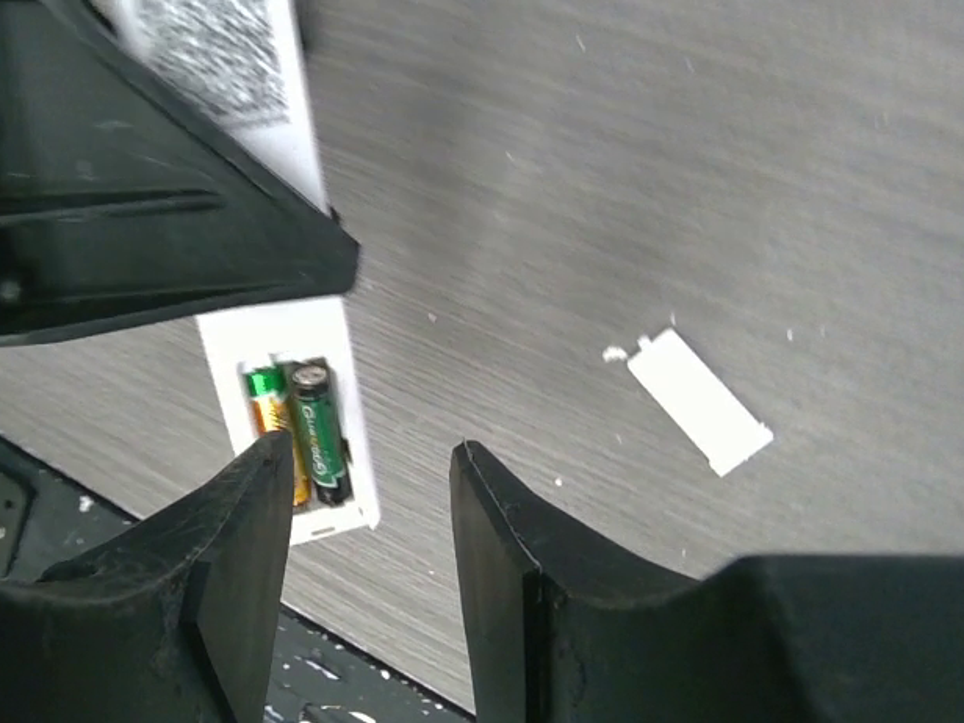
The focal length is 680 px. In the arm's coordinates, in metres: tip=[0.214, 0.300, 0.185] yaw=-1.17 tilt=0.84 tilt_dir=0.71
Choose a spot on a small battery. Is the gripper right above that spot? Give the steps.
Small battery: at (309, 382)
Going straight down, the gripper lands at: (498, 383)
Gap right in the picture: about -0.024 m
Gap up in the picture: about 0.013 m
Picture right, in the arm's axes = (cos(yaw), sin(yaw)) = (cos(-1.17), sin(-1.17)) = (0.390, -0.921)
Picture up, in the arm's axes = (-sin(yaw), cos(yaw)) = (0.921, 0.390)
Move = gap right * picture right + gap up * picture up = -0.024 * (0.390, -0.921) + 0.013 * (0.921, 0.390) = (0.003, 0.027) m
Goal = tip + move = (0.214, 0.300) + (0.003, 0.027) = (0.217, 0.327) m
Length of the move = sqrt(0.003^2 + 0.027^2) = 0.027 m
Lined up (within 0.02 m)? 0.027 >= 0.02, so no
